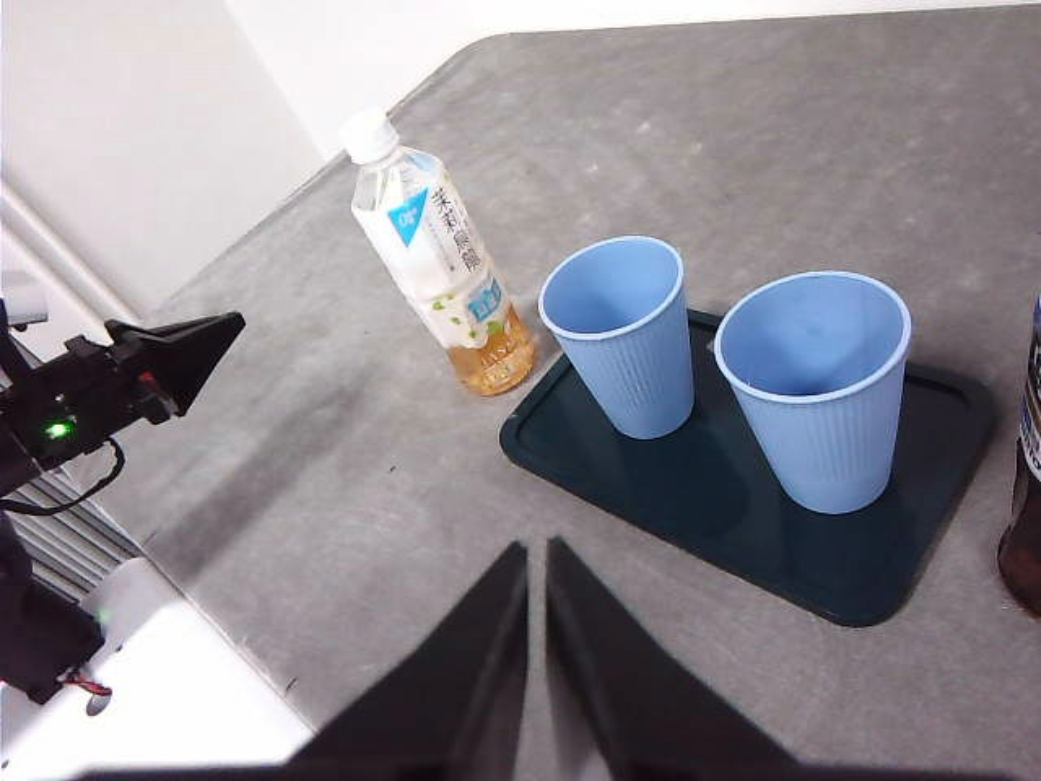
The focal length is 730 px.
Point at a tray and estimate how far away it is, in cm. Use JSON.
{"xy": [700, 487], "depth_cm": 42.1}
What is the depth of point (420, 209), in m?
0.423
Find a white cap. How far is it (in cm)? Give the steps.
Location: (366, 134)
Edge pixels: (356, 115), (381, 157)
Apparent size = sqrt((381 - 356)**2 + (157 - 115)**2) = 49 px
True size ~ 2.8 cm
Distance from the camera = focal length * true size / apparent size = 730 * 2.8 / 49 = 41.7 cm
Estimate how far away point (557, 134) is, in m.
0.761
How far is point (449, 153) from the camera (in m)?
0.822
